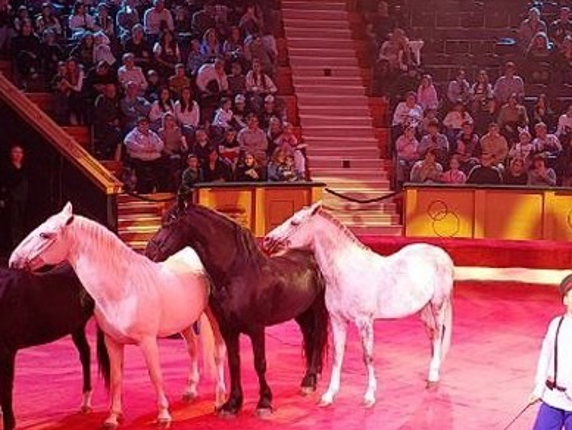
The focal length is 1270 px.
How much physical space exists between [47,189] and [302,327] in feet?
27.2

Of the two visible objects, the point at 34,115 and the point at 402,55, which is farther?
the point at 402,55

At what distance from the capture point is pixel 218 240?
400 inches

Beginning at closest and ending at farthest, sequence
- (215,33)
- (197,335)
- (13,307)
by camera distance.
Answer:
(13,307)
(197,335)
(215,33)

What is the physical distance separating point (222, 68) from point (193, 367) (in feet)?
35.9

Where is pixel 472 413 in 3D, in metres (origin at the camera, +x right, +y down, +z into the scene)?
(1.56, 1.66, 10.56)

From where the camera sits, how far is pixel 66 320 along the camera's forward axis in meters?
9.95

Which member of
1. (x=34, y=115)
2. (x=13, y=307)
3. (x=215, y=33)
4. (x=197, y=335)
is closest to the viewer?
(x=13, y=307)

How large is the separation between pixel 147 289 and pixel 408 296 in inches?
90.0

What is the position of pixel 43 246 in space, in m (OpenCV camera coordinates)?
(-1.75, 0.23, 9.42)

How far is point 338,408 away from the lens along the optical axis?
10.7m

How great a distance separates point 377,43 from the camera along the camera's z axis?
80.6 ft

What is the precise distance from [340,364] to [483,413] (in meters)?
1.28

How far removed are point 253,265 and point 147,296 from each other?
90 centimetres

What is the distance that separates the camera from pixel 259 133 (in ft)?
65.5

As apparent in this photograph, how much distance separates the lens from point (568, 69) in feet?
73.9

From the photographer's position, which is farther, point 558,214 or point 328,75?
point 328,75

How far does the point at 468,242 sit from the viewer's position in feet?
54.8

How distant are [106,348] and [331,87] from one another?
14.3 meters

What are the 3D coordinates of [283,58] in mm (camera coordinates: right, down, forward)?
(-43, -2942, 24233)

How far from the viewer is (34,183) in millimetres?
18594

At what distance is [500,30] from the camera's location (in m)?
24.0

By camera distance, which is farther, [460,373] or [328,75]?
[328,75]
